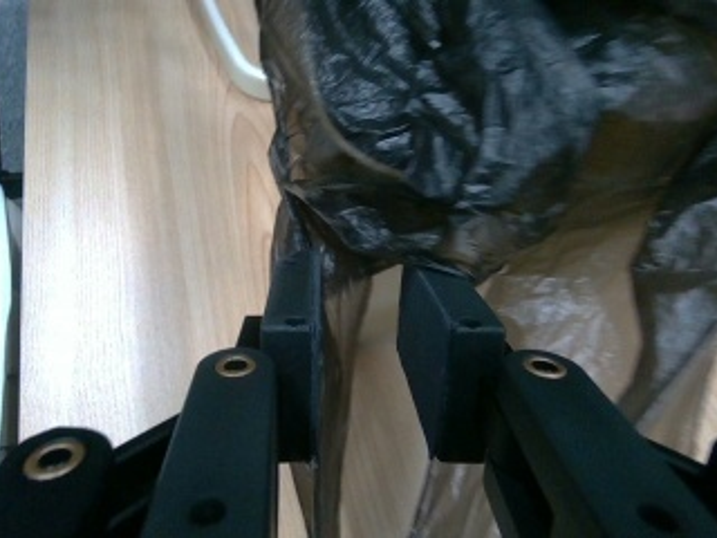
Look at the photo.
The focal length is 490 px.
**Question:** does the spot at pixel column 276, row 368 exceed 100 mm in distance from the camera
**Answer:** No

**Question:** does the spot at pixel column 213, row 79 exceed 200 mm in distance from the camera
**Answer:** Yes

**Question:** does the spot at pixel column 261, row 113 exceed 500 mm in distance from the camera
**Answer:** No

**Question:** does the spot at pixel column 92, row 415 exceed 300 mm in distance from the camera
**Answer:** No

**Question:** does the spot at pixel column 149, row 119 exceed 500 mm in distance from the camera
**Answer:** No

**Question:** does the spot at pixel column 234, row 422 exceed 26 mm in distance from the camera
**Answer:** Yes

